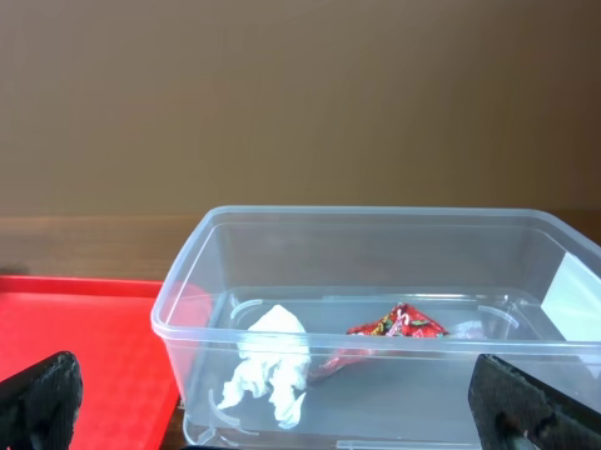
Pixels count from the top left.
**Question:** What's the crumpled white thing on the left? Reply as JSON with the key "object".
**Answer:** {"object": "crumpled tissue or napkin"}

**Question:** Is the point at (x=362, y=373) more distant from the camera than 0.6 metres? True or false?
**Answer:** False.

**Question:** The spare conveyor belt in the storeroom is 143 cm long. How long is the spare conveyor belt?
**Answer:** The spare conveyor belt is 143 cm long.

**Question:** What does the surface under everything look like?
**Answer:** Brown, wood-like surface

**Question:** depth check: the napkin seen at (x=269, y=368) vs the tub seen at (x=405, y=255), which is farther
Reply in plain English.
**Answer:** My answer is the tub.

**Question:** what depth is the wrapper seen at (x=398, y=326) at
Give it in m. Reply in plain English.
**Answer:** Close to 0.362 metres.

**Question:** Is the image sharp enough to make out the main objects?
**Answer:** Yes, reasonably sharp

